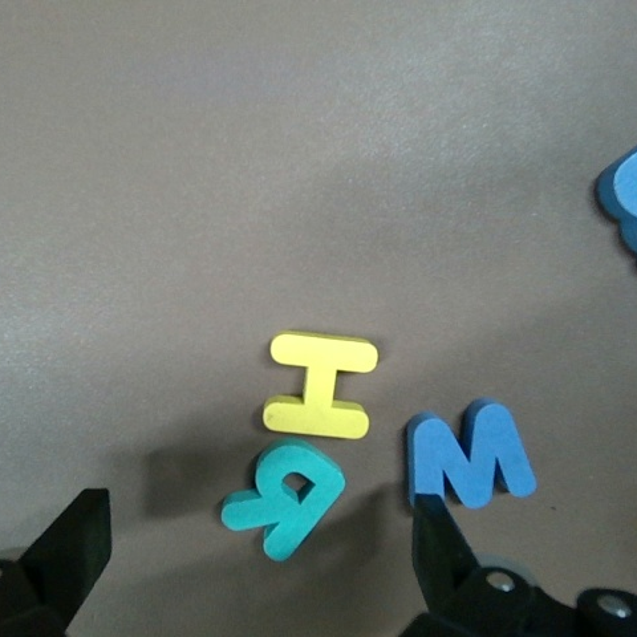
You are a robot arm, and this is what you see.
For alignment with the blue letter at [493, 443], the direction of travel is right.
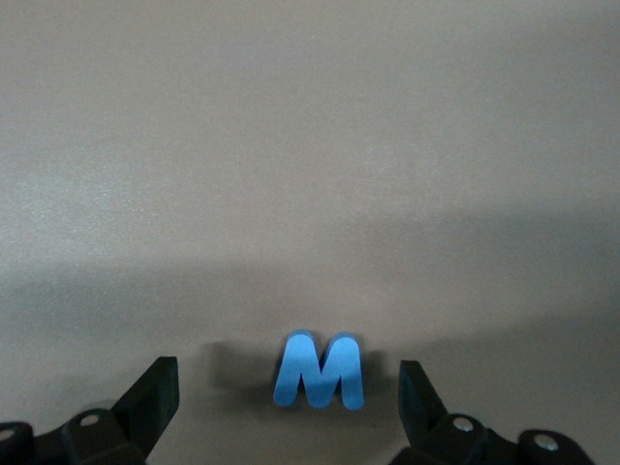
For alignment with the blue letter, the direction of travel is right.
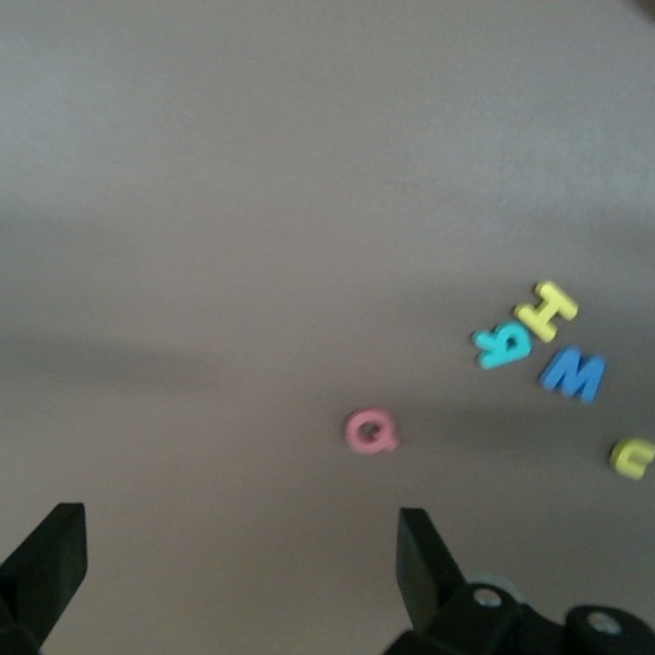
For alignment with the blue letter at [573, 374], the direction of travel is right.
